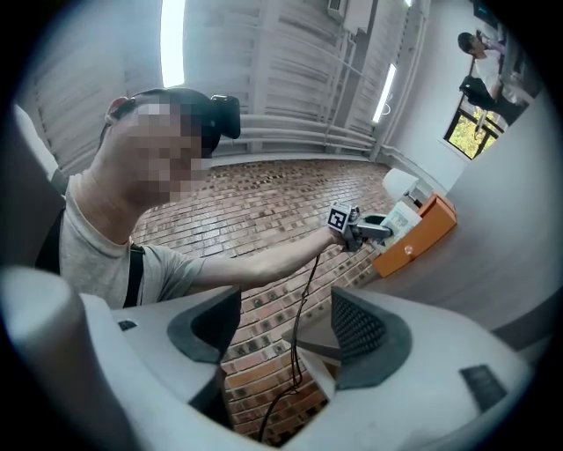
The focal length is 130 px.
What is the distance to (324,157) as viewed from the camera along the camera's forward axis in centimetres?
178.9

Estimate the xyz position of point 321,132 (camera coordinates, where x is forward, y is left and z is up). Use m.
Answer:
(1.633, -0.554, 1.290)

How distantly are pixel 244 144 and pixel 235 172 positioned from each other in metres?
0.529

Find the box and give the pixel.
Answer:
[415,232]

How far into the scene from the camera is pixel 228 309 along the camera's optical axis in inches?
2.77

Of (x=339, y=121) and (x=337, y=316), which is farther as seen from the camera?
(x=339, y=121)

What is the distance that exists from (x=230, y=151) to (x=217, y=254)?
128.5 cm

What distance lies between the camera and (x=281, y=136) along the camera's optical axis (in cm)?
145.0

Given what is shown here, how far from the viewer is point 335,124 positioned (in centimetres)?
180.0

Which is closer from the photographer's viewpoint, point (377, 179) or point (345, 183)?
point (345, 183)

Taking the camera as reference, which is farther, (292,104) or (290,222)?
(292,104)

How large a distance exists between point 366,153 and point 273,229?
284.6cm

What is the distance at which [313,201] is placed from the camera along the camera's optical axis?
1.095 meters

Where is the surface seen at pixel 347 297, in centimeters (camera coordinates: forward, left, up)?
(6.8, -3.8, -4.4)

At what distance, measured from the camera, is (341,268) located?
75.2cm

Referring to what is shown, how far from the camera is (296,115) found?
60.62 inches

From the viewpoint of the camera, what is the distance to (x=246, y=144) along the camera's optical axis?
1452mm

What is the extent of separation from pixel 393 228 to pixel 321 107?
2150mm
